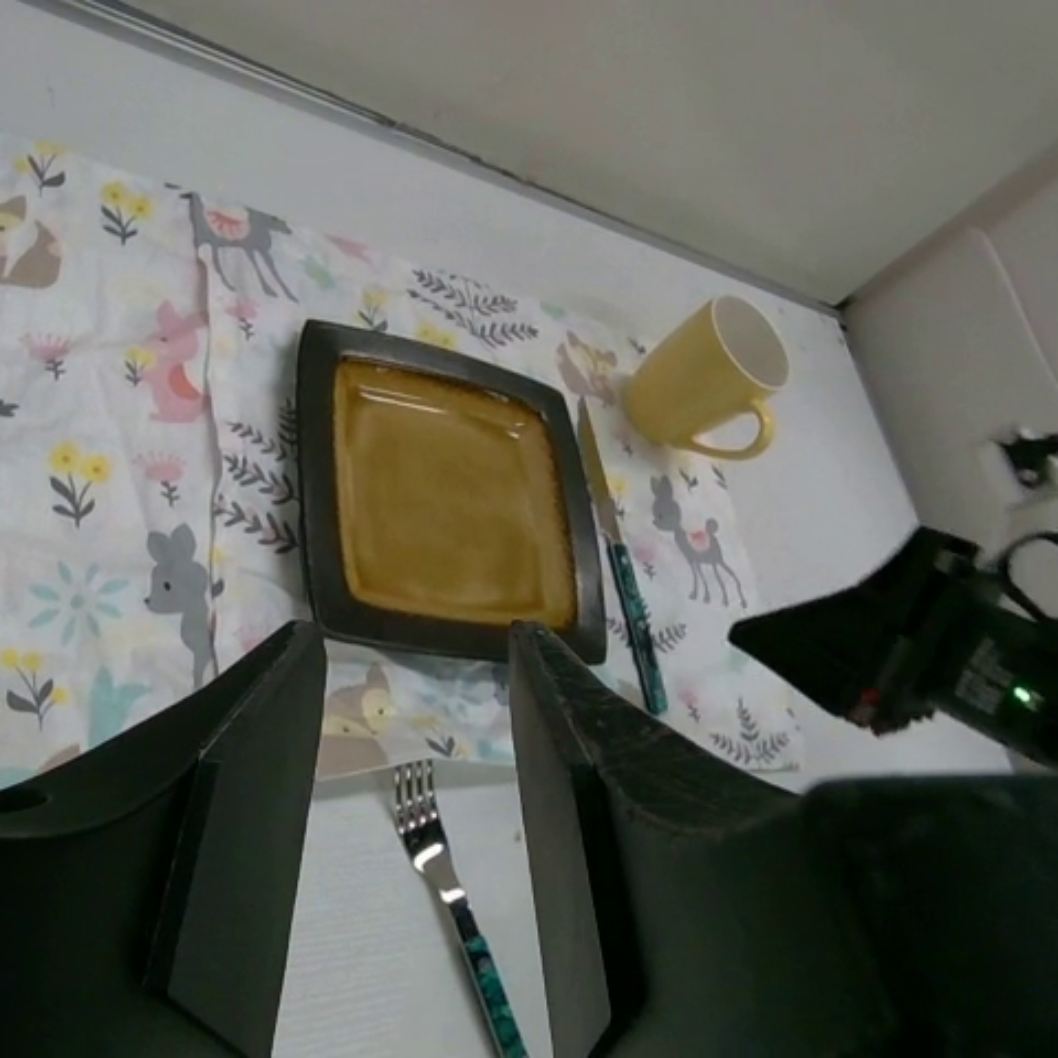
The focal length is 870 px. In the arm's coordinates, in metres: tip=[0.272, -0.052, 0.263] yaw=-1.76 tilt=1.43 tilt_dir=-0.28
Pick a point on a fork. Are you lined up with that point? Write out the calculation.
Fork: pixel (444, 882)
Where the gripper would land if lowered vertically: (90, 856)
Gap right in the image ≈ 0.167 m
Gap up in the image ≈ 0.004 m
Image right, in the arm's axes = (cos(yaw), sin(yaw)) = (cos(-1.76), sin(-1.76)) = (-0.188, -0.982)
Image up, in the arm's axes = (-sin(yaw), cos(yaw)) = (0.982, -0.188)
Move = gap right · image right + gap up · image up = 0.167 · (-0.188, -0.982) + 0.004 · (0.982, -0.188) = (-0.027, -0.165) m
Goal = tip + move = (0.272, -0.052) + (-0.027, -0.165) = (0.245, -0.217) m
Distance to move = √((-0.027)² + (-0.165)²) = 0.167 m
Lined up (within 0.02 m)? 0.167 ≥ 0.02, so no
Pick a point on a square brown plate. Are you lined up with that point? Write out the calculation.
Square brown plate: pixel (450, 497)
Where the gripper would land if lowered vertically: (90, 856)
Gap right in the image ≈ 0.165 m
Gap up in the image ≈ 0.219 m
Image right, in the arm's axes = (cos(yaw), sin(yaw)) = (cos(-1.76), sin(-1.76)) = (-0.188, -0.982)
Image up, in the arm's axes = (-sin(yaw), cos(yaw)) = (0.982, -0.188)
Move = gap right · image right + gap up · image up = 0.165 · (-0.188, -0.982) + 0.219 · (0.982, -0.188) = (0.184, -0.203) m
Goal = tip + move = (0.272, -0.052) + (0.184, -0.203) = (0.456, -0.255) m
Distance to move = √(0.184² + (-0.203)²) = 0.274 m
Lined up (within 0.02 m)? 0.274 ≥ 0.02, so no
